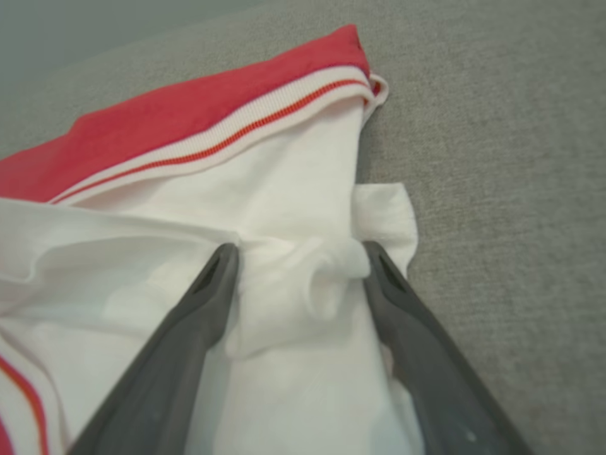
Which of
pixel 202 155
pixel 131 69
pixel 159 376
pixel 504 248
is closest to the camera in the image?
pixel 159 376

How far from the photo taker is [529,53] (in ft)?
0.40

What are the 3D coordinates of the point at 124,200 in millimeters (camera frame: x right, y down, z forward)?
(-70, -11, 117)

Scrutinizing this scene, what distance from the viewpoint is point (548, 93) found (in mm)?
108

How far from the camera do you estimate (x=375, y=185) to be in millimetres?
102

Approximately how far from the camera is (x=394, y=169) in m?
0.11

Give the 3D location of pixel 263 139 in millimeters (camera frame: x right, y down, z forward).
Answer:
(-15, -33, 114)

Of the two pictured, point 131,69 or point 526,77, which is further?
point 131,69

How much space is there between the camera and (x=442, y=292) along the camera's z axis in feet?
0.27

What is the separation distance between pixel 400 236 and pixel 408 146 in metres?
0.04

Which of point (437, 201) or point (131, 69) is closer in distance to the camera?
point (437, 201)

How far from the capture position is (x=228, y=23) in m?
0.22

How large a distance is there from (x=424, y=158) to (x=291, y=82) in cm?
5.5

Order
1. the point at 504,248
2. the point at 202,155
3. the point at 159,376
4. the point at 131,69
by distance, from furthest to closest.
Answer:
the point at 131,69, the point at 202,155, the point at 504,248, the point at 159,376

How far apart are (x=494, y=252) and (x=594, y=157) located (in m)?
0.04

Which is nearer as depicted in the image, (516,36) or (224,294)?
(224,294)

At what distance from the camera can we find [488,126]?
107 millimetres

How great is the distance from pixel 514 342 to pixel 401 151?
0.217ft

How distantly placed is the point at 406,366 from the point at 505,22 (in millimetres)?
152

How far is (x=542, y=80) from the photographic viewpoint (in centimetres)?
11.2

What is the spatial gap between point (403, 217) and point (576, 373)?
5.4 centimetres

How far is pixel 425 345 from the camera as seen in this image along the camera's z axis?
7.1 centimetres

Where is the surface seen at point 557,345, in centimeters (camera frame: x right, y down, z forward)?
(5.8, 2.7, 7.2)
